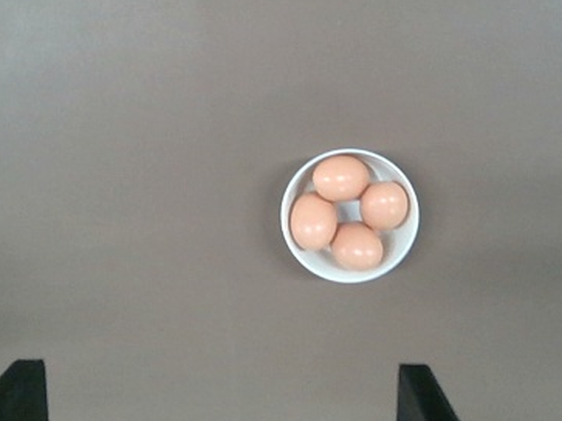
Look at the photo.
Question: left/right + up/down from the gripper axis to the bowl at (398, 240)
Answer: Right 13.1 cm, down 5.5 cm

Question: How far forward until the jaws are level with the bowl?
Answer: 36.2 cm

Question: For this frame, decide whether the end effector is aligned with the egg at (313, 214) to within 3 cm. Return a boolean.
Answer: False

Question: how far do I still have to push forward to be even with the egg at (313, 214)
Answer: 35.6 cm

